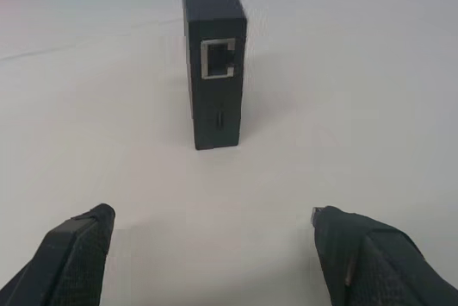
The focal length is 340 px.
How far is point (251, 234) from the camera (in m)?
0.117
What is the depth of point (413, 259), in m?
0.065
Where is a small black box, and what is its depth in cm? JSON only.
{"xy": [215, 20], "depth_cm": 10.9}
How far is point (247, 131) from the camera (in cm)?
15.4
